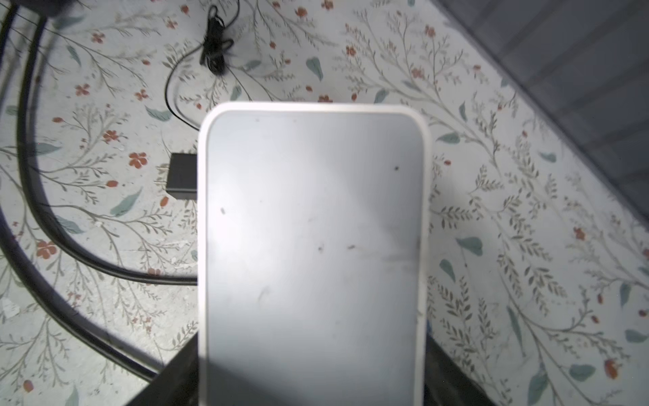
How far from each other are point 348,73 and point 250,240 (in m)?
0.27

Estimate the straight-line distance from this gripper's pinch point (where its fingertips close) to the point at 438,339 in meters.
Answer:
0.18

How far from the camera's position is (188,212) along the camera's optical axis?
0.698ft

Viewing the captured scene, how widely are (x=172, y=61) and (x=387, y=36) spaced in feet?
0.88

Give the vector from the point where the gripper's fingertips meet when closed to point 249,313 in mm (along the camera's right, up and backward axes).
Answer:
(-18, 18, 26)

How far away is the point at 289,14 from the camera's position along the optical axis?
29.2cm

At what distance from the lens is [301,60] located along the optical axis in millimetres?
276

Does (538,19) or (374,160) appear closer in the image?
(374,160)

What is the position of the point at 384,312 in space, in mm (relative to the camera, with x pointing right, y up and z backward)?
(21, -32, -68)

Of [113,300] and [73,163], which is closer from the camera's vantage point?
[113,300]

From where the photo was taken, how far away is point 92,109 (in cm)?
22.6

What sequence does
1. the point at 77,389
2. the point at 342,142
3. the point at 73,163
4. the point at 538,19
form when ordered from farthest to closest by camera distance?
the point at 538,19 > the point at 73,163 > the point at 77,389 > the point at 342,142

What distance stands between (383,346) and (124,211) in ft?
0.78

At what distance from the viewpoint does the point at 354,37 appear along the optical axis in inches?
11.73

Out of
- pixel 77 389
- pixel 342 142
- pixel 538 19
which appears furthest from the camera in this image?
pixel 538 19

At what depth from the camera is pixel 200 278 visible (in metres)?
0.07

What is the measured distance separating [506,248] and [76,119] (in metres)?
0.46

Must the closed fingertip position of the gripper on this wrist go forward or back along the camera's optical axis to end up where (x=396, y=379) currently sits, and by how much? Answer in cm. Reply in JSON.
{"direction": "back", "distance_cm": 2.6}

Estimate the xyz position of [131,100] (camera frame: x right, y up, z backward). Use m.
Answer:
(-0.186, 0.093, -0.234)

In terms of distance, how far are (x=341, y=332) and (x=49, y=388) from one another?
24.5cm

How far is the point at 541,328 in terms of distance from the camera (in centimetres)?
23.0

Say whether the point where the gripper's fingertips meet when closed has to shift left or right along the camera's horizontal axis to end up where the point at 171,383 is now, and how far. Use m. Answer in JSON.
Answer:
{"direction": "left", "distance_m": 0.036}

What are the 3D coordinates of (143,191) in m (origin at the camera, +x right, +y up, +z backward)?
(-0.158, 0.006, -0.212)

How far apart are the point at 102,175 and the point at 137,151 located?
0.04 metres

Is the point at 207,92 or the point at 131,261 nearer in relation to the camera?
the point at 131,261

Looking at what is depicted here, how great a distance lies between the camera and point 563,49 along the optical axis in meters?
0.29

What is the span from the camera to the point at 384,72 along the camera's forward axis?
0.949 feet
